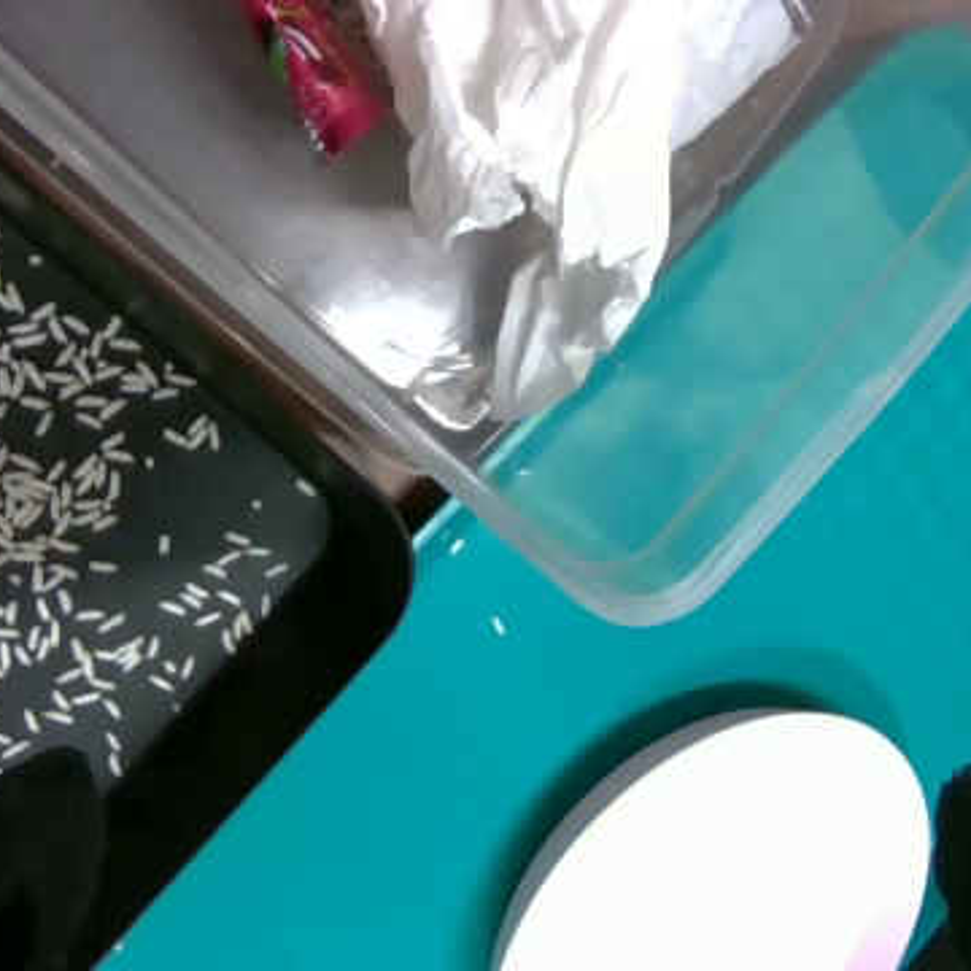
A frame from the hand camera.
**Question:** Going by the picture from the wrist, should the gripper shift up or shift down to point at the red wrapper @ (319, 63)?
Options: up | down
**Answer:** up

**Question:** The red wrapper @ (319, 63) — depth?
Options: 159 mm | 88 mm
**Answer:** 159 mm

